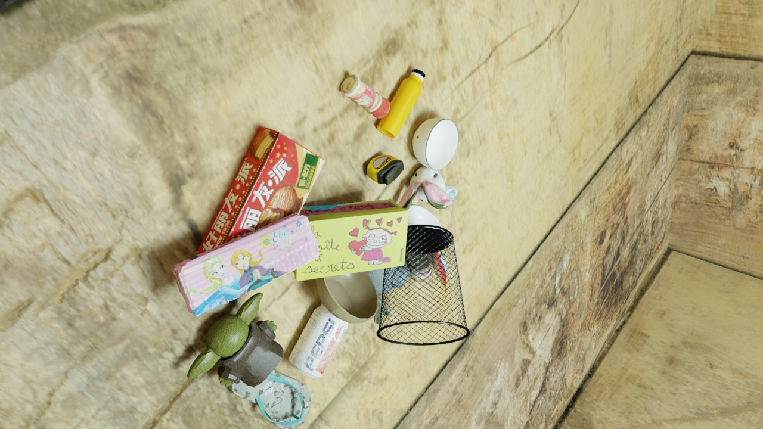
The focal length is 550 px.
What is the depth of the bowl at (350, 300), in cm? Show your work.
Opposite edges: (318, 296), (377, 296)
True size ≈ 11.8 cm
Size in pixels = 377 - 318 = 59 px
Depth = focal length · true size / size in pixels = 550 · 11.8 / 59 = 110.0 cm
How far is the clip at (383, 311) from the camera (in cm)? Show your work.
Opposite edges: (382, 296), (378, 324)
True size ≈ 6.7 cm
Size in pixels = √((382 - 378)² + (324 - 296)²) = 28 px
Depth = focal length · true size / size in pixels = 550 · 6.7 / 28 = 131.6 cm
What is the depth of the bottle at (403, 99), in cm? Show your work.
Opposite edges: (420, 70), (384, 135)
True size ≈ 14.9 cm
Size in pixels = √((420 - 384)² + (135 - 70)²) = 74 px
Depth = focal length · true size / size in pixels = 550 · 14.9 / 74 = 110.7 cm
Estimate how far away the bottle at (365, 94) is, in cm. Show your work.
Opposite edges: (342, 80), (388, 113)
True size ≈ 10.5 cm
Size in pixels = √((388 - 342)² + (113 - 80)²) = 57 px
Depth = focal length · true size / size in pixels = 550 · 10.5 / 57 = 101.3 cm
